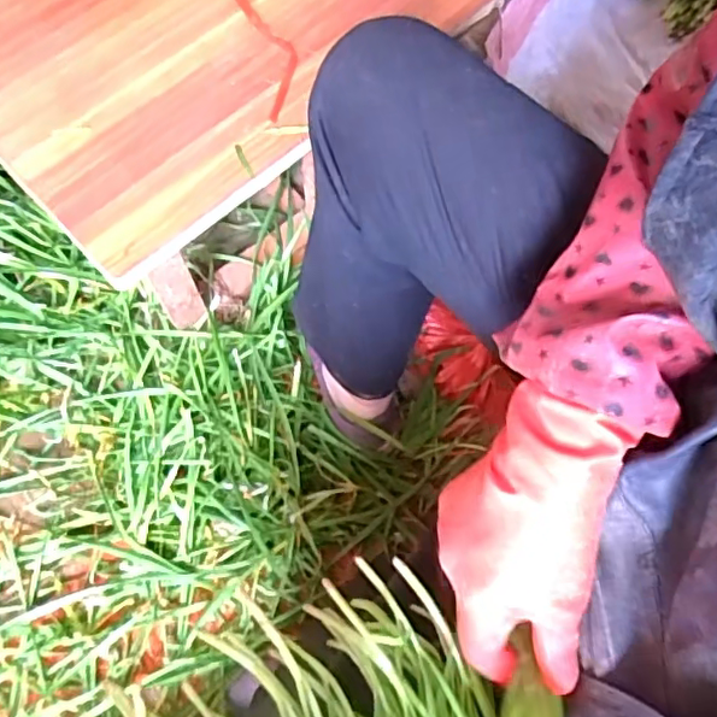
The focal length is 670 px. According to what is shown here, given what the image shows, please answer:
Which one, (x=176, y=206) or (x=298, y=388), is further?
(x=298, y=388)

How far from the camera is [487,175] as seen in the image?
0.403 meters

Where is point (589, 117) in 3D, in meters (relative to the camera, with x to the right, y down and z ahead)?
(0.275, -0.287, 0.768)

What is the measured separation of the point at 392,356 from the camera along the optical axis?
0.611 metres

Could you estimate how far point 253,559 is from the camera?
0.697 metres

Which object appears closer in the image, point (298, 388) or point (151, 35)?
point (151, 35)

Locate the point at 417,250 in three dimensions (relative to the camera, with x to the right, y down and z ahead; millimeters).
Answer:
(40, -74, 449)

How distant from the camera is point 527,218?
0.403 metres

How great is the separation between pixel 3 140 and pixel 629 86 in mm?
620

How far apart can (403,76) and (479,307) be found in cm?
15.4

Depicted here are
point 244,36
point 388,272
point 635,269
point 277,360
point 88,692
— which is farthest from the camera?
point 277,360

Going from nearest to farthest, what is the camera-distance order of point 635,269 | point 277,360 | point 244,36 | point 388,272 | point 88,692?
point 635,269 → point 388,272 → point 244,36 → point 88,692 → point 277,360

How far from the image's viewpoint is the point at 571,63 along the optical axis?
2.505ft

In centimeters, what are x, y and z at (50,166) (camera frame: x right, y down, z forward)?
(-25.1, -15.8, 55.0)

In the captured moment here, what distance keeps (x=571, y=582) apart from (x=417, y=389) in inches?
18.81

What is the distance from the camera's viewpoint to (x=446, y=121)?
15.73 inches

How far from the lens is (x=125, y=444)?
0.759 meters

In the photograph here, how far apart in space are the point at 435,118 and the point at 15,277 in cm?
54.2

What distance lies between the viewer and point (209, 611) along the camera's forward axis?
709mm

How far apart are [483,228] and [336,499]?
39.2 centimetres

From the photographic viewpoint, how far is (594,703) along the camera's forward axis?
1.089 ft

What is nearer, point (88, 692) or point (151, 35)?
point (151, 35)

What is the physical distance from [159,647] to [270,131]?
1.689ft
